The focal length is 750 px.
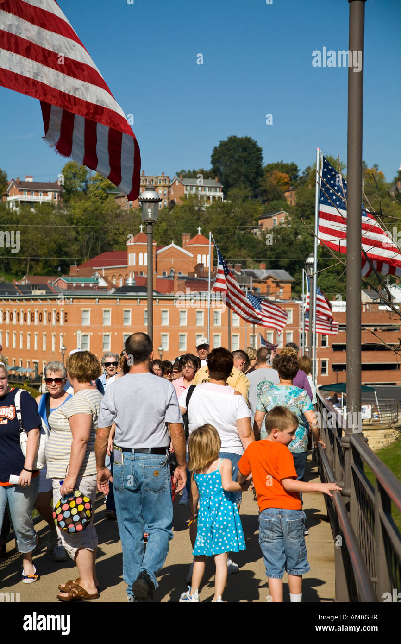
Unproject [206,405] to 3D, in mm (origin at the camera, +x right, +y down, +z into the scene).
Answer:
(49, 707, 6352)

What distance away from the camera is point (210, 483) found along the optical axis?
5781 mm

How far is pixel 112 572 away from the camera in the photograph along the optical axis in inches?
272

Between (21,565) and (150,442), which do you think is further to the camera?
(21,565)

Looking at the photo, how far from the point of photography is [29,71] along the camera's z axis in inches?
186

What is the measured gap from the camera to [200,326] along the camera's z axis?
7325 cm

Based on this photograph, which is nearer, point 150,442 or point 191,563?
point 150,442

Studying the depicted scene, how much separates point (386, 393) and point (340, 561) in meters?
70.3

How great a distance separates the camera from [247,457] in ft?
17.5

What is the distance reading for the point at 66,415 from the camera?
6.09 meters

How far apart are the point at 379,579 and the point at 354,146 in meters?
3.92

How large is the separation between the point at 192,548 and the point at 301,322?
6885cm

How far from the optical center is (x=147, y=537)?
5734 millimetres

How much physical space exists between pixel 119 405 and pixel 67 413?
1.93 feet

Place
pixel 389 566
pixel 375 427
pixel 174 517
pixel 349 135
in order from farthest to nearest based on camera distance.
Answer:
pixel 375 427 → pixel 174 517 → pixel 349 135 → pixel 389 566

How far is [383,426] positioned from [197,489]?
41.6 meters

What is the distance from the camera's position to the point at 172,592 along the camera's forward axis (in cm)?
628

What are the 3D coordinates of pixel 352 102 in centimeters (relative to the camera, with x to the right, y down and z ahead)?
(133, -193, 658)

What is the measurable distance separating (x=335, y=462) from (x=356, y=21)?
4.60 metres

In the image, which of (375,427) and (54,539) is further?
(375,427)

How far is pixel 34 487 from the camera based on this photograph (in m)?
6.48

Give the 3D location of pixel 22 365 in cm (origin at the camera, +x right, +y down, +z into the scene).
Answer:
(-1872, 461, 7912)

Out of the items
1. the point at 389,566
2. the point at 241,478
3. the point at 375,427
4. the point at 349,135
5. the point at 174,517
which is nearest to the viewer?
the point at 389,566
